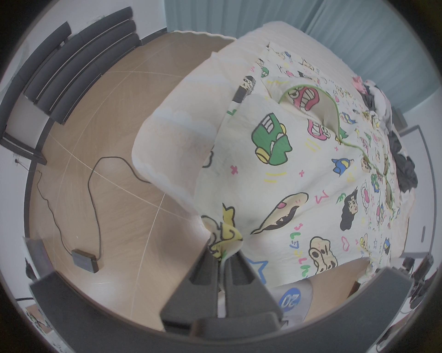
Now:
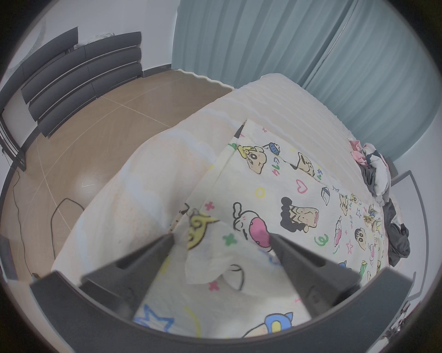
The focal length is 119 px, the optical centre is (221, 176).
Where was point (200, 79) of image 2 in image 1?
[200, 35]
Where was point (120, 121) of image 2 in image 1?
[136, 84]
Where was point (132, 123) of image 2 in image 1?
[149, 81]
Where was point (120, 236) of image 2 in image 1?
[227, 69]
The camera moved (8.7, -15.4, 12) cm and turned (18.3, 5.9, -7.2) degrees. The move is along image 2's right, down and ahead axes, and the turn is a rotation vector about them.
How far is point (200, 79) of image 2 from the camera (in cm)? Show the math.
Same point in image 1: (200, 35)
Lens distortion: too large to triangulate
Estimated depth: about 125.8 cm
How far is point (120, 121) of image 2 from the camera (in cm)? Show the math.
Same point in image 1: (136, 84)
Lens distortion: too large to triangulate
Estimated depth: about 62.7 cm
